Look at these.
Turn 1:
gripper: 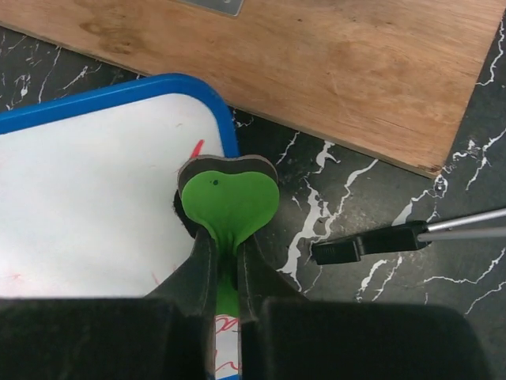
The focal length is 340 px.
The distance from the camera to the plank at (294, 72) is 24.5 cm.
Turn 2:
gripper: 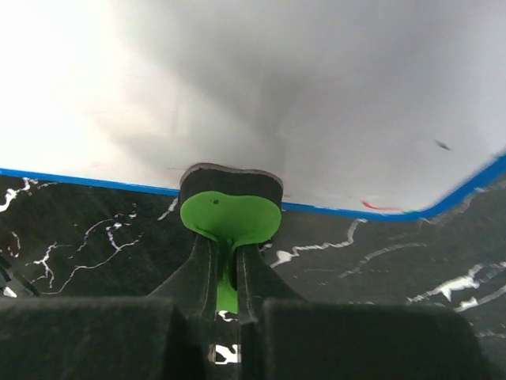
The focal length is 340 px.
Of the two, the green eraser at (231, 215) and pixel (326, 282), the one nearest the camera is the green eraser at (231, 215).
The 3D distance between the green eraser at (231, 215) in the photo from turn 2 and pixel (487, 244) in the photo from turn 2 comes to 11.2 cm.
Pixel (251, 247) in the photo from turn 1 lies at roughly 12.0 cm from the camera.
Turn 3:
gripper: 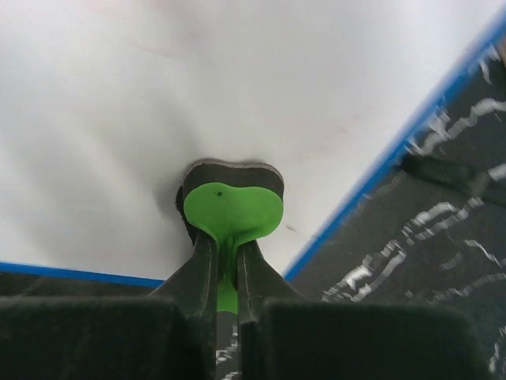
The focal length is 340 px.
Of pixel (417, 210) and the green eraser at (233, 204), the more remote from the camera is pixel (417, 210).
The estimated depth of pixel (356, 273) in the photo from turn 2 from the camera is 16.9 cm.
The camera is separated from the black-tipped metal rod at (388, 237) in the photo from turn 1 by 21.2 cm.
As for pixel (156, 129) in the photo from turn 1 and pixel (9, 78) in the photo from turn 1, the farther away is pixel (9, 78) in the photo from turn 1.
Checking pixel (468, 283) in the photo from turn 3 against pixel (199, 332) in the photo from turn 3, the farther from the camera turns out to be pixel (468, 283) in the photo from turn 3.
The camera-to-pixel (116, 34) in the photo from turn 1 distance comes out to 26.2 cm.
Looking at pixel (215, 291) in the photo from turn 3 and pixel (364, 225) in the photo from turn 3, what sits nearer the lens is pixel (215, 291) in the photo from turn 3.
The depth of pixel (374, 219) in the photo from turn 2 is 15.3 cm.
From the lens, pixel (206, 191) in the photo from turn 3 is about 11.0 cm away.
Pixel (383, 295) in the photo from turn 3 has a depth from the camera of 22.1 cm.
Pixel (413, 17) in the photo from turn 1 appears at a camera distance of 24.0 cm.
